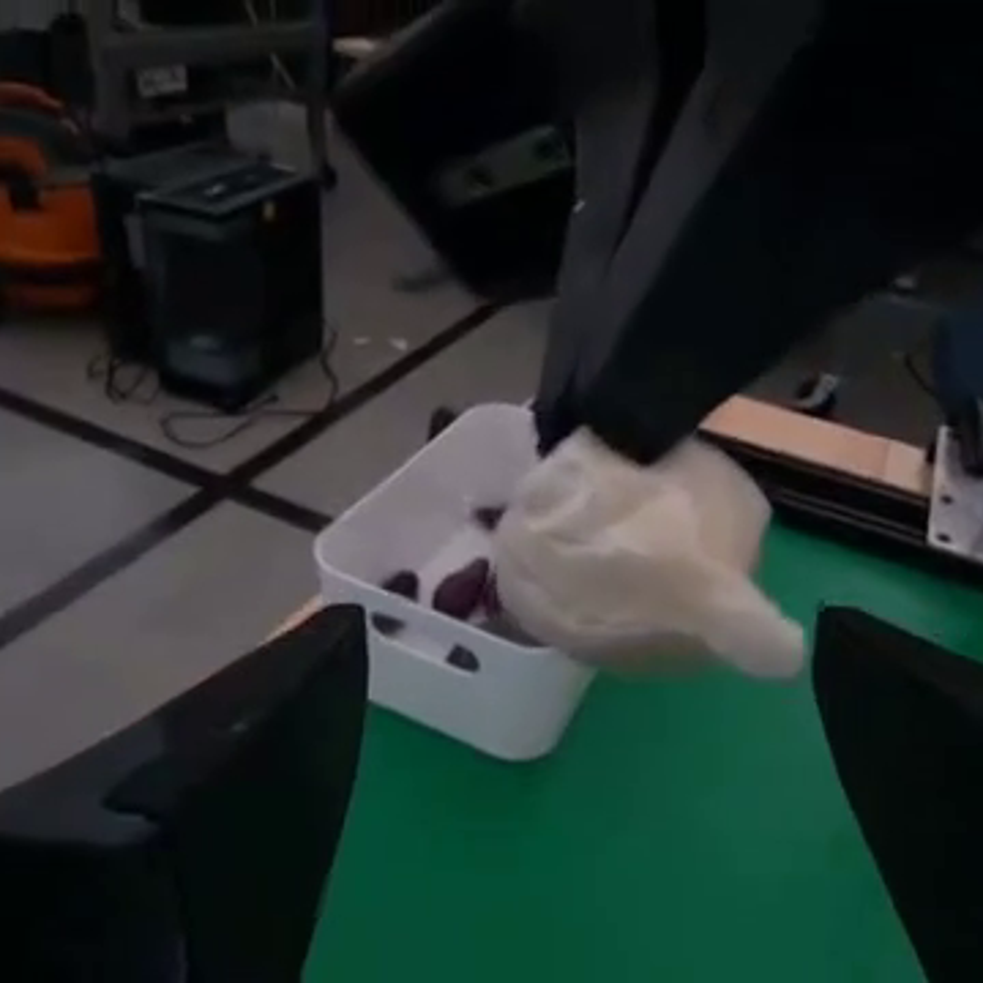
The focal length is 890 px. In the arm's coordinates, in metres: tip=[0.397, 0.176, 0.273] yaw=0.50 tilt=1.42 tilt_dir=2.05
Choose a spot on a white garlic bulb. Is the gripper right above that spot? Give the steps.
White garlic bulb: pixel (634, 558)
Going straight down, the gripper lands at: (606, 654)
Gap right in the image ≈ 0.001 m
Gap up in the image ≈ 0.000 m
Image right, in the arm's axes = (cos(yaw), sin(yaw)) = (cos(0.50), sin(0.50)) = (0.878, 0.479)
Image up, in the arm's axes = (-sin(yaw), cos(yaw)) = (-0.479, 0.878)
Move = gap right × image right + gap up × image up = 0.001 × (0.878, 0.479) + 0.000 × (-0.479, 0.878) = (0.001, 0.000) m
Goal = tip + move = (0.397, 0.176) + (0.001, 0.000) = (0.398, 0.176) m
Distance to move = √(0.001² + 0.000²) = 0.001 m
Lined up (within 0.02 m)? 0.001 < 0.02, so yes
